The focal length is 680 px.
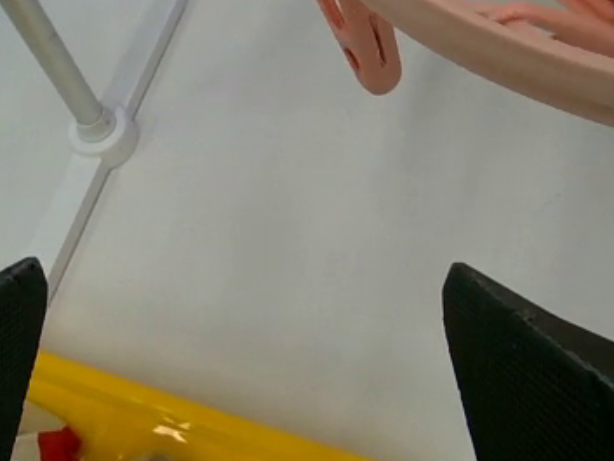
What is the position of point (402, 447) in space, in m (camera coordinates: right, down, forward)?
(0.060, 0.138, 0.447)

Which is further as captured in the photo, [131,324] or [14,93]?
[14,93]

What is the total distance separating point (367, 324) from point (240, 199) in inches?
5.75

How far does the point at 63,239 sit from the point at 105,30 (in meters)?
0.245

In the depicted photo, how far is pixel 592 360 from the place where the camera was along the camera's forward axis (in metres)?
0.095

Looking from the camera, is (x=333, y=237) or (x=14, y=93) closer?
(x=333, y=237)

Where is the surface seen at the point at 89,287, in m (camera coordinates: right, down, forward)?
(-0.174, 0.046, 0.536)

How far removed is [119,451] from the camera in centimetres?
46.9

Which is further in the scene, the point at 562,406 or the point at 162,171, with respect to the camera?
the point at 162,171

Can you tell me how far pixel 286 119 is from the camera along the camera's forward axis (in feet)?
1.895

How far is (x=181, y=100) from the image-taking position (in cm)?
60.6

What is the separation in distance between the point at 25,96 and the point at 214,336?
32.8 cm

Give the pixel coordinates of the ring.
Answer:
(531,56)

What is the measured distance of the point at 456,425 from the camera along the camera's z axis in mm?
448

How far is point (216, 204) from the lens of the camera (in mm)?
551

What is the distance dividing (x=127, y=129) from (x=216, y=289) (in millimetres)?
169

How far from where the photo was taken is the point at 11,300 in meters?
0.122

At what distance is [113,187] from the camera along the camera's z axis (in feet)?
1.889
